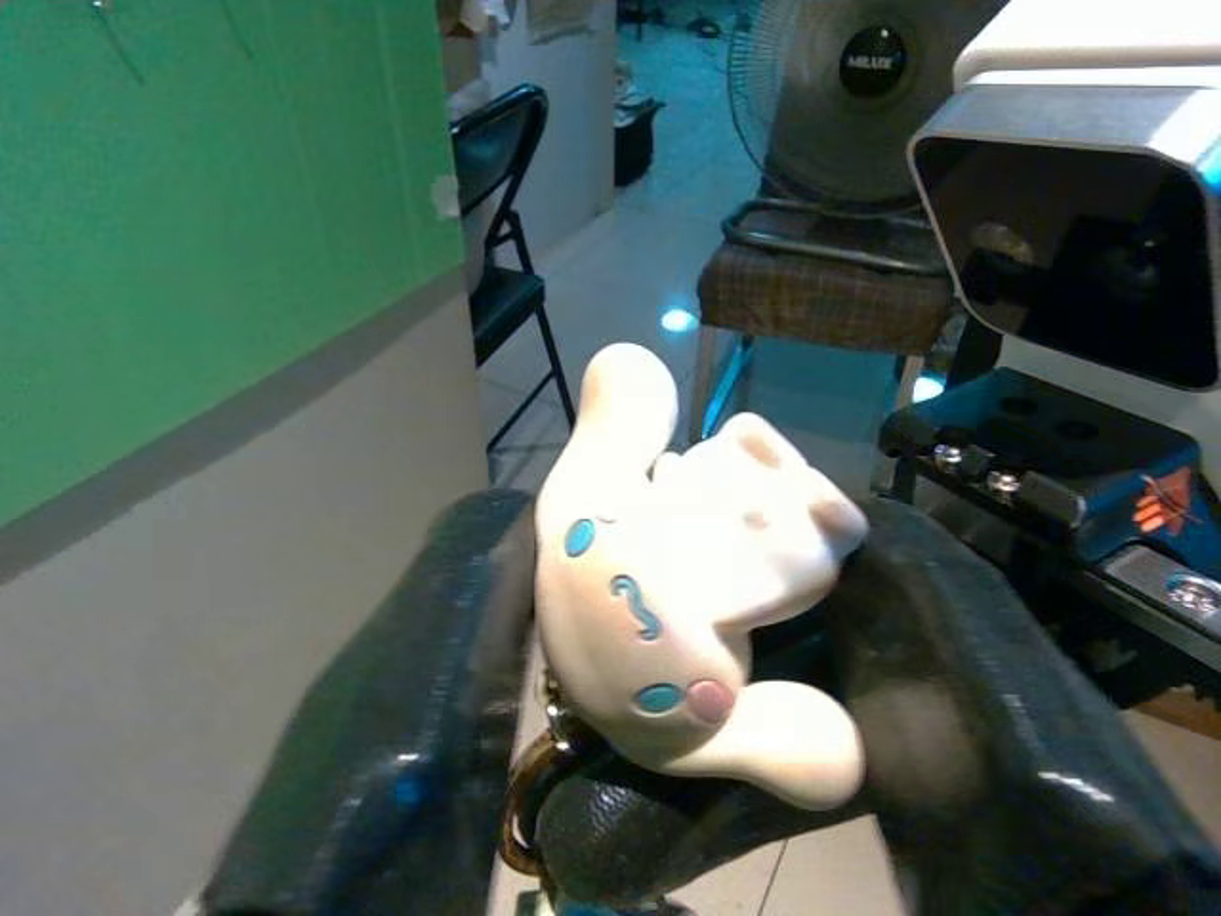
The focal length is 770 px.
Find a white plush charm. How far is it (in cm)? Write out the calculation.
Position in the image: (672, 554)
Edges: (538, 574), (836, 577)
Apparent span = √((836 - 538)² + (577 - 574)²) = 298 px
True span ≈ 3.4 cm
Depth = focal length × true span / apparent span = 770 × 3.4 / 298 = 8.8 cm
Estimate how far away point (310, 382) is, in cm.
72.4
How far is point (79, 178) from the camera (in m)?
0.479
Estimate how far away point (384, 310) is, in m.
0.780
